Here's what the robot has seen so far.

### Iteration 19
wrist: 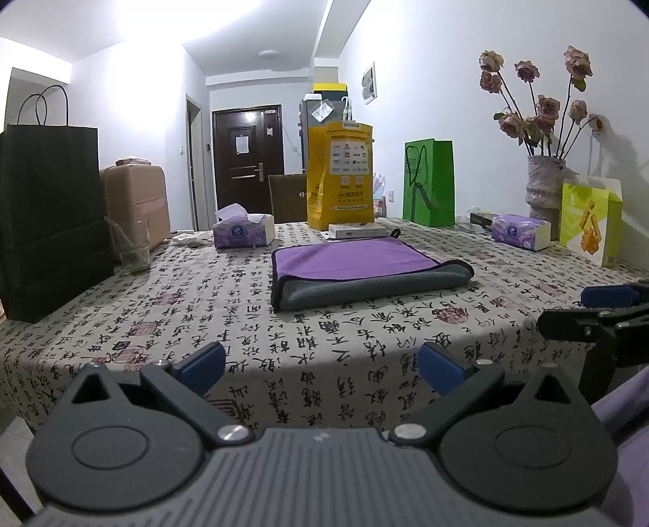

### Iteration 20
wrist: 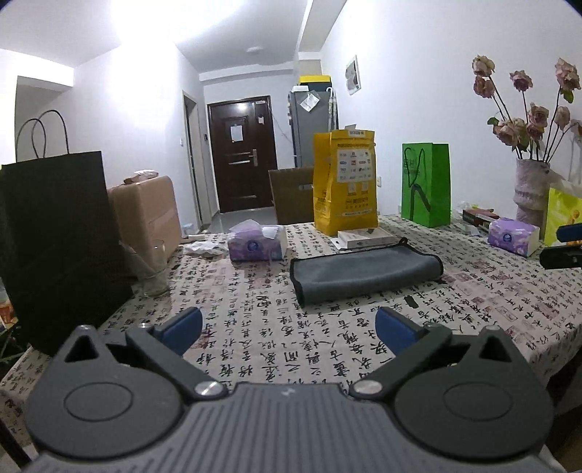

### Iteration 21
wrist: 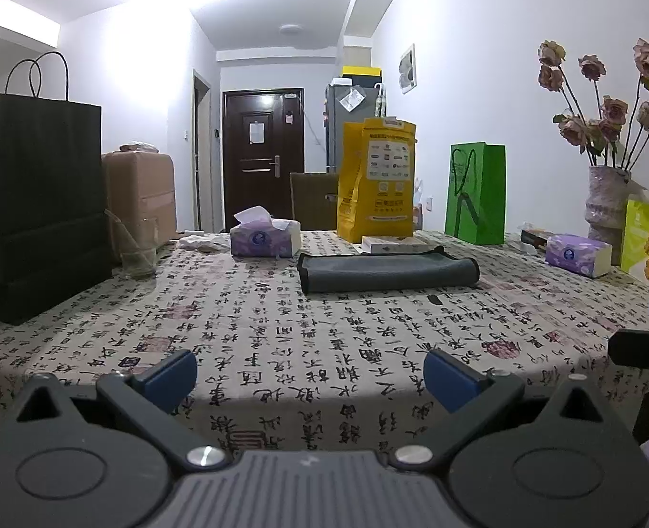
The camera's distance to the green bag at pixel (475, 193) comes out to 87 centimeters.
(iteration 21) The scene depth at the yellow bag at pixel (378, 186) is 84 centimeters.
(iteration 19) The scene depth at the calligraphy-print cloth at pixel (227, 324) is 34 centimeters.
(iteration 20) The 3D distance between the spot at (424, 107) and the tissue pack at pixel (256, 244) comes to 130 centimeters.
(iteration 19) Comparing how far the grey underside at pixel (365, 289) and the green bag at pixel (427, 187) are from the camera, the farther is the green bag.
